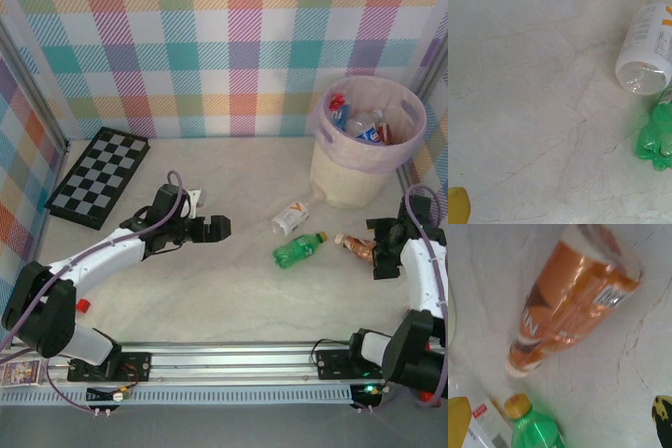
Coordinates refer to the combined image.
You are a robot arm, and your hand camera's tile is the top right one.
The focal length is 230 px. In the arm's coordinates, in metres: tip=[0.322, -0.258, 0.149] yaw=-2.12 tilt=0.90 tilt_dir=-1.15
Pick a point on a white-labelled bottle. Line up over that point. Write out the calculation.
White-labelled bottle: at (651, 38)
Going straight down, the gripper lands at: (497, 185)
Offset right in the image ≈ 0.134 m
Offset up in the image ≈ 0.154 m
Image right, in the arm's axes = (cos(yaw), sin(yaw)) = (cos(-2.12), sin(-2.12)) = (-0.522, -0.853)
Image up, in the arm's axes = (-sin(yaw), cos(yaw)) = (0.853, -0.522)
Move = offset right × image right + offset up × image up = 0.134 × (-0.522, -0.853) + 0.154 × (0.853, -0.522) = (0.061, -0.195) m
New position = tip + move = (0.322, -0.258) + (0.061, -0.195) = (0.383, -0.453) m
Distance to move = √(0.061² + (-0.195)²) = 0.204 m
Already lined up (within 0.02 m)? 0.204 ≥ 0.02, so no
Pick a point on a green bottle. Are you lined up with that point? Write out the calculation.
Green bottle: at (670, 128)
Going straight down, the gripper lands at: (497, 185)
Offset right in the image ≈ 0.175 m
Offset up in the image ≈ 0.058 m
Image right, in the arm's axes = (cos(yaw), sin(yaw)) = (cos(-2.12), sin(-2.12)) = (-0.522, -0.853)
Image up, in the arm's axes = (-sin(yaw), cos(yaw)) = (0.853, -0.522)
Move = offset right × image right + offset up × image up = 0.175 × (-0.522, -0.853) + 0.058 × (0.853, -0.522) = (-0.042, -0.180) m
New position = tip + move = (0.322, -0.258) + (-0.042, -0.180) = (0.280, -0.438) m
Distance to move = √((-0.042)² + (-0.180)²) = 0.185 m
Lined up (within 0.02 m)? 0.185 ≥ 0.02, so no
